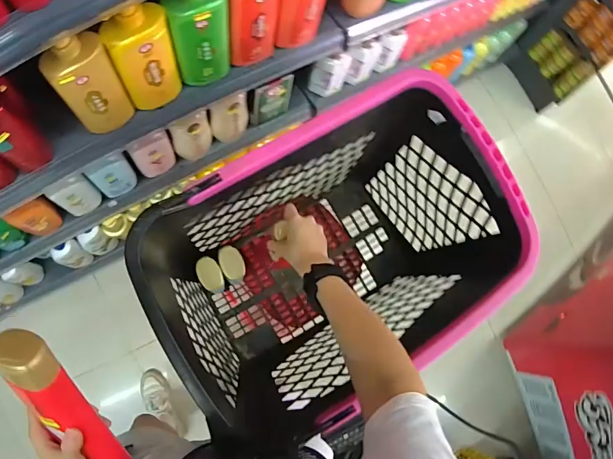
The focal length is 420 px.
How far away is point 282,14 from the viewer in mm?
601

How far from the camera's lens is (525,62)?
1.623 meters

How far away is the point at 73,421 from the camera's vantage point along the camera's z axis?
29.7 cm

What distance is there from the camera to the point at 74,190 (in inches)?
30.23

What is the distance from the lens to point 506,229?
0.654 metres

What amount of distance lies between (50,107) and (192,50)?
9.64 inches

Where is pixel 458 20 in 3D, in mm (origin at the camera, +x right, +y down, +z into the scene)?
(457, -571, 1038)

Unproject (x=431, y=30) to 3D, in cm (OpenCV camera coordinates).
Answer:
(35.9, -51.9, 101.2)

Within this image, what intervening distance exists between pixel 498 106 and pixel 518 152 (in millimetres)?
221

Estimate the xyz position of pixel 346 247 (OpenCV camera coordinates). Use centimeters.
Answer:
(9.6, 4.4, 100.0)

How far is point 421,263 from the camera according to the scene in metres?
0.912

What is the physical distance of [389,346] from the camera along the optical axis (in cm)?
43.1

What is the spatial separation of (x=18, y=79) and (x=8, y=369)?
446 mm

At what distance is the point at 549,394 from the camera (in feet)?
4.014

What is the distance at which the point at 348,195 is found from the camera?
1.021 metres

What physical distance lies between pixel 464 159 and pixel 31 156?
715 millimetres
